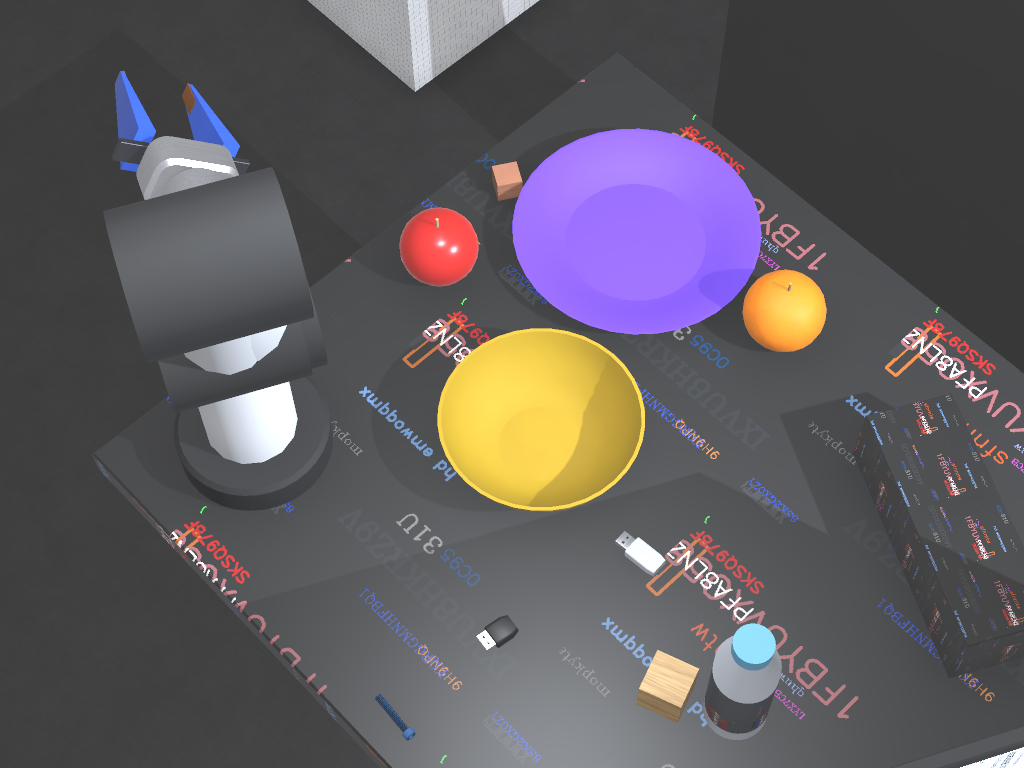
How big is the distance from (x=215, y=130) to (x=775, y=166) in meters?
0.712

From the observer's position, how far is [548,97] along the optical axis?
2.534m

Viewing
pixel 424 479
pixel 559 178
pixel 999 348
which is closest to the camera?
pixel 424 479

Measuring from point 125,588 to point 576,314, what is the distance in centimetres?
87.2

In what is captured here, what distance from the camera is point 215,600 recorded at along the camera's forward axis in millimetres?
2164

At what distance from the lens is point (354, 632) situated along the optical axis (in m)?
1.421

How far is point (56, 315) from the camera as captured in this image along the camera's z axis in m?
2.363

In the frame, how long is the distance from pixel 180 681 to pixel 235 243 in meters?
1.150

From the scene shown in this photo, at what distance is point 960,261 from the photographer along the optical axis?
1.817m

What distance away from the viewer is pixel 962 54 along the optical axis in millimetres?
1616

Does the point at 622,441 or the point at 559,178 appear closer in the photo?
the point at 622,441

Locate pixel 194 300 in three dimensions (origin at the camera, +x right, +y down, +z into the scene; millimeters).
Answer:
(-186, -49, 1071)

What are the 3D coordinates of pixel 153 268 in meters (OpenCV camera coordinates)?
(-0.209, -0.067, 1.063)

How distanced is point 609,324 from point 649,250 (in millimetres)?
96

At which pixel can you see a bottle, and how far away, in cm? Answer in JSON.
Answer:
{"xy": [742, 683], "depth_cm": 128.7}

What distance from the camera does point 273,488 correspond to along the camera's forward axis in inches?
56.95

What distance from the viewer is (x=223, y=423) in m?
1.401

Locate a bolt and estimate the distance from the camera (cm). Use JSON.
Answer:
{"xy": [395, 718], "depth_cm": 137.9}

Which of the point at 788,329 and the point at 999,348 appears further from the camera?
the point at 999,348
